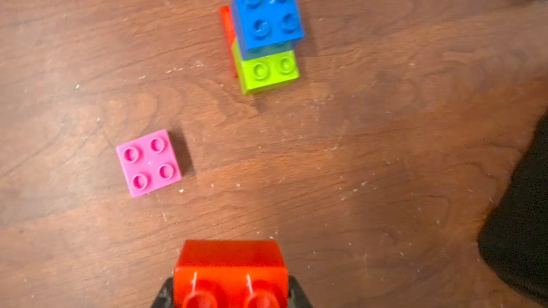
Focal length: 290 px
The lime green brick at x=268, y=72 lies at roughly 168 millimeters from the camera.
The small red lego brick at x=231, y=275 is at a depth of 79 millimeters.
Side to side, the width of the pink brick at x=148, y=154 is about 32 millimeters.
